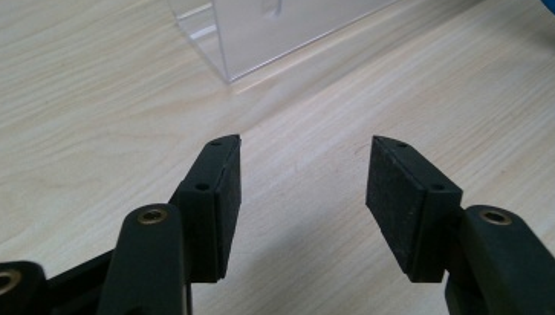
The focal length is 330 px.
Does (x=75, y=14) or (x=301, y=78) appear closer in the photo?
(x=301, y=78)

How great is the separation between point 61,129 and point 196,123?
0.065 meters

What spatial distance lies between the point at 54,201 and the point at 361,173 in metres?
0.131

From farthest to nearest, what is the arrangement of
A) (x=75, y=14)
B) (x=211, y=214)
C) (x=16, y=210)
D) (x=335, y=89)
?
(x=75, y=14) > (x=335, y=89) > (x=16, y=210) > (x=211, y=214)

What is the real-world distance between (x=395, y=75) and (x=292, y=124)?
0.211 feet

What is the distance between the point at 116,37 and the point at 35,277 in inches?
6.91

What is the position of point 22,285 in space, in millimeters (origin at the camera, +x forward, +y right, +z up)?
(55, -43, -21)

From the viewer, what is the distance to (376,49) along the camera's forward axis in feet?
0.614

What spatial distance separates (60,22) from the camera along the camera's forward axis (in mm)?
205

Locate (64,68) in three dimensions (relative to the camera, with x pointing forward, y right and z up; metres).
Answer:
(0.184, -0.117, 0.049)

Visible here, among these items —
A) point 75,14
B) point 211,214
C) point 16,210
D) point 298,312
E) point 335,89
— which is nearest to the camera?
point 211,214

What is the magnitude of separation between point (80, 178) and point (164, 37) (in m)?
0.097

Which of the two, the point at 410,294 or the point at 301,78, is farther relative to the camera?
the point at 301,78

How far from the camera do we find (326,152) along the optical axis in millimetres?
150

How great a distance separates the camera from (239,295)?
0.117 metres

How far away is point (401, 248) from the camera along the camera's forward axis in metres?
0.083

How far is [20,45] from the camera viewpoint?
0.194 metres

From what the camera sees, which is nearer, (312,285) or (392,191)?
(392,191)

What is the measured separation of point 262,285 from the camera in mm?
119

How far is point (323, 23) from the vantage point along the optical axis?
0.182 m

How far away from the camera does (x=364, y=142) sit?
15.3 cm

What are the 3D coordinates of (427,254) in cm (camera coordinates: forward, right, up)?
(7.7, 3.5, -2.3)

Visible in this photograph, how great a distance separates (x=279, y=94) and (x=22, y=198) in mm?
123
